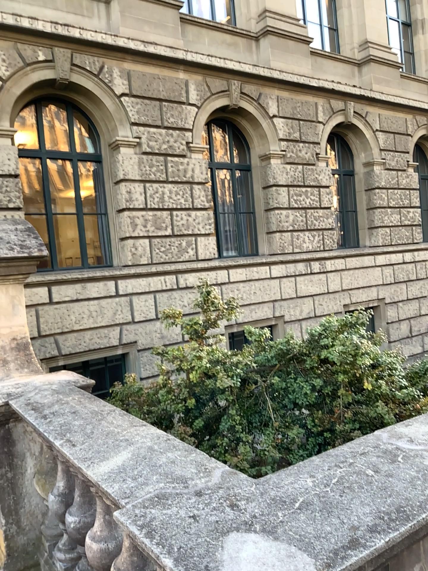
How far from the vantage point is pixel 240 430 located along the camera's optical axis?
2.90 meters

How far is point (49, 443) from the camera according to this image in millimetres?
2033

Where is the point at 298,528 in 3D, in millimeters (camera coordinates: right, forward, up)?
(192, 1065, -559)

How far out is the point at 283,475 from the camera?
4.44ft

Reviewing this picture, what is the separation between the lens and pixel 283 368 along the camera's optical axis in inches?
132

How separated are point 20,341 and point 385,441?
8.61 ft

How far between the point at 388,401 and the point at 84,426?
1846mm

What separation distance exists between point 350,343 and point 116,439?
55.7 inches

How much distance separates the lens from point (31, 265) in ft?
11.3

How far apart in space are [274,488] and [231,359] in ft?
5.00

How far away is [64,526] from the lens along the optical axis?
220cm

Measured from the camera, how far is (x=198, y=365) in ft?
8.69

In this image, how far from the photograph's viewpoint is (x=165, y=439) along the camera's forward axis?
1681 millimetres

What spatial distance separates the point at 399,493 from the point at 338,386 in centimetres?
170

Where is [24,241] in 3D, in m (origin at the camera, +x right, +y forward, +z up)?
(-1.37, 3.45, 0.28)

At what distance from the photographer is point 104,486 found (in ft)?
4.60

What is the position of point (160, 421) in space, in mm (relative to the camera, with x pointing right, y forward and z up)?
(-338, 3062, -916)

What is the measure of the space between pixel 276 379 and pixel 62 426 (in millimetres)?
1545
